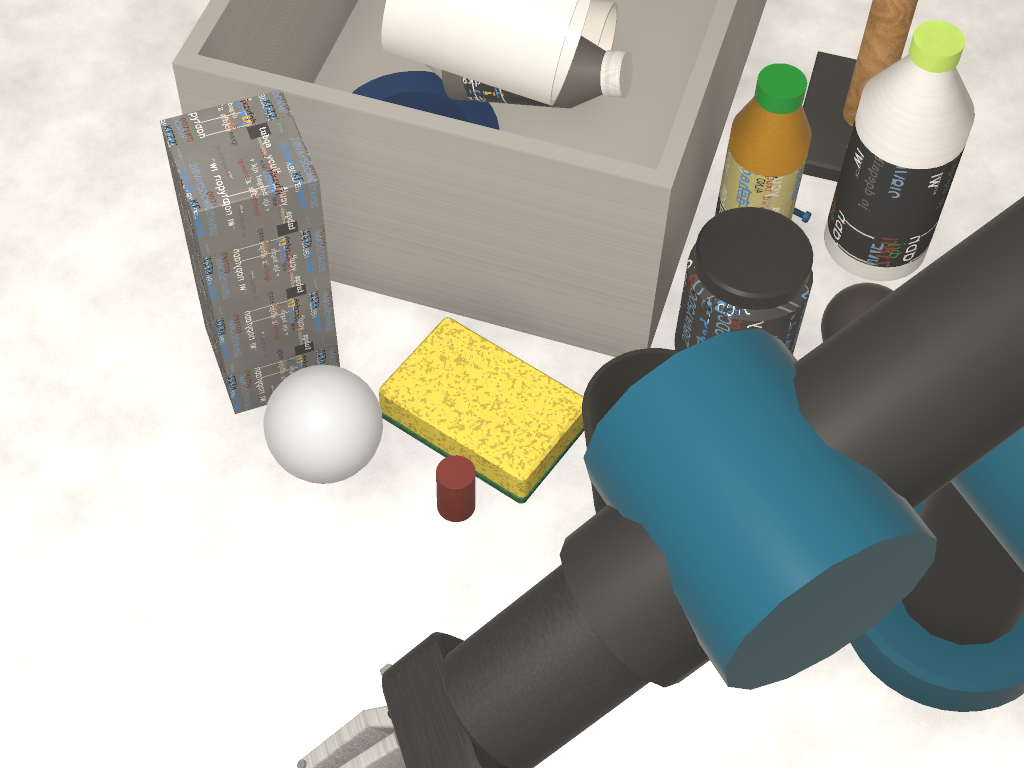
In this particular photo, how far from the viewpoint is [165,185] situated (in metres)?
1.139

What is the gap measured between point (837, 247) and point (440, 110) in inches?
11.47

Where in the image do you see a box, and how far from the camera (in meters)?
(254, 242), 0.912 meters

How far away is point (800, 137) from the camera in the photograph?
3.368 feet

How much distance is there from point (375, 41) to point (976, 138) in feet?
1.433

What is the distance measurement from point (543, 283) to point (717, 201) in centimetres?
15.2

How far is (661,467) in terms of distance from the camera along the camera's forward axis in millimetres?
620

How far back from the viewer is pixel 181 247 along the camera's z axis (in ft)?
3.637

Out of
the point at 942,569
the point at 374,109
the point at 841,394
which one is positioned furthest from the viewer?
the point at 374,109

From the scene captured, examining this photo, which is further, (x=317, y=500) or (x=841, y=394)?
(x=317, y=500)

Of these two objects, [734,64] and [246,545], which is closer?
[246,545]

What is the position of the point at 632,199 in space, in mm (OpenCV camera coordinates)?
(68, -104, 939)

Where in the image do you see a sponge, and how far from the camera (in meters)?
(483,408), 1.005 meters

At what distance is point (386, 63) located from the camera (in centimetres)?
120.5

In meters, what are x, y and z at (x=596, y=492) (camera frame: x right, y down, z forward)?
(0.049, 0.063, 0.965)

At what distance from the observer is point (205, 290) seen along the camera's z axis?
3.148 ft

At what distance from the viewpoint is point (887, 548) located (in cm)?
59.6

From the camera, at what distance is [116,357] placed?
3.468 ft

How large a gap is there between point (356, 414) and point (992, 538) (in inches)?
14.18
